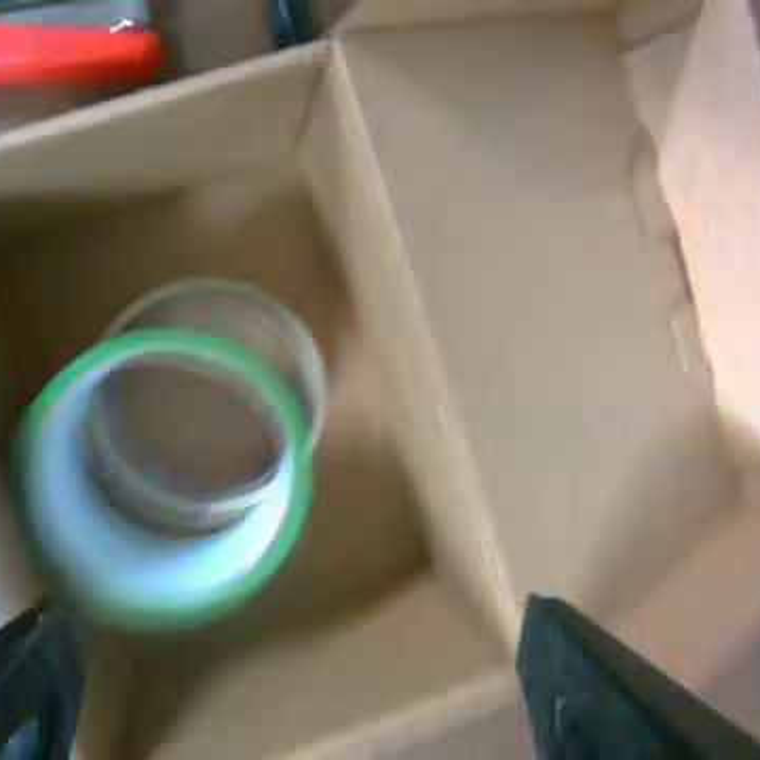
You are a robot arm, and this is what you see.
Holding the box at 484,176 in place, would the gripper need a rightward shift to come in line with it?
A: Yes
B: No
A
Approaching the box at 484,176: gripper up or down in frame?
A: down
B: up
B
